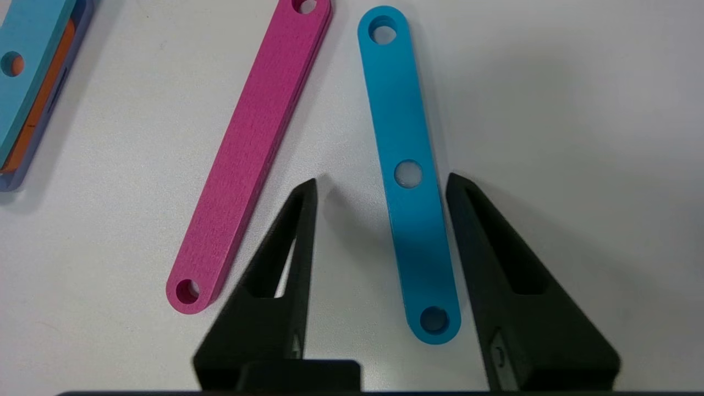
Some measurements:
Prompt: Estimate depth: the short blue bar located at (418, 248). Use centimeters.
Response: 12.3

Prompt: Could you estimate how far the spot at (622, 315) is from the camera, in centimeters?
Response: 12.3

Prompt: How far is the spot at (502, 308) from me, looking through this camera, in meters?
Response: 0.087

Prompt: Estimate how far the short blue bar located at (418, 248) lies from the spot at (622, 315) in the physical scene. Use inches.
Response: 2.9

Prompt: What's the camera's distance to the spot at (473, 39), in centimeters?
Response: 12.9

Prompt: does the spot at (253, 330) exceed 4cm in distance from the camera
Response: yes

